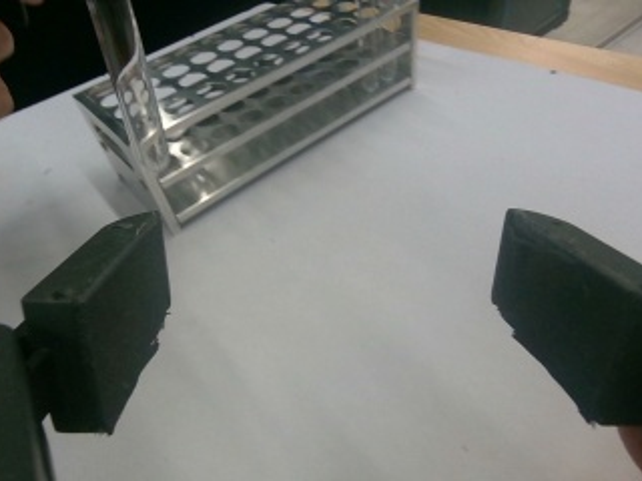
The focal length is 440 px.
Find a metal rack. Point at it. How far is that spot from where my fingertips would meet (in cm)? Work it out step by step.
Where the fingertips would meet: at (334, 265), depth ≈ 11.2 cm
Metal rack: at (261, 87), depth ≈ 28.0 cm
Ahead = object depth - fingertip depth = 28.0 - 11.2 = 16.8 cm
Right of the fingertips ≈ -3.3 cm
Down from the fingertips ≈ -10.5 cm
Distance = √(ahead² + right² + down²) = √(16.8² + (-3.3)² + (-10.5)²) = 20.1 cm
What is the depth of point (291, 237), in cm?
27.6
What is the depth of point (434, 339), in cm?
21.2
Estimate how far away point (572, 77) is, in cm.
35.4
